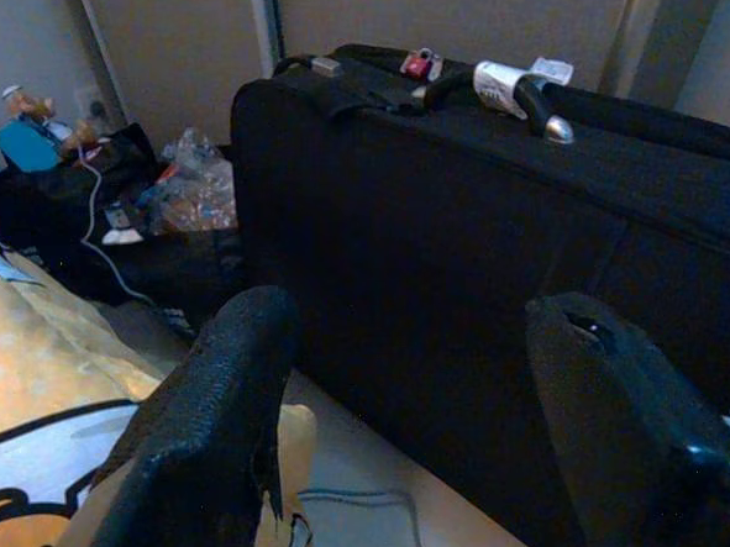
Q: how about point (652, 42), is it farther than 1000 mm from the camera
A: nope
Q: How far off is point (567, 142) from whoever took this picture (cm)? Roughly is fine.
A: Maybe 49 cm.
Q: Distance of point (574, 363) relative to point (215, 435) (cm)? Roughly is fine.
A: About 5 cm.
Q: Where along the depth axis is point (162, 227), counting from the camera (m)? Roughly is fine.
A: Approximately 0.94 m.
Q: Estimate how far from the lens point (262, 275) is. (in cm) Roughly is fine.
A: About 87 cm from the camera.
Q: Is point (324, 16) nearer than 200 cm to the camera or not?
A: yep
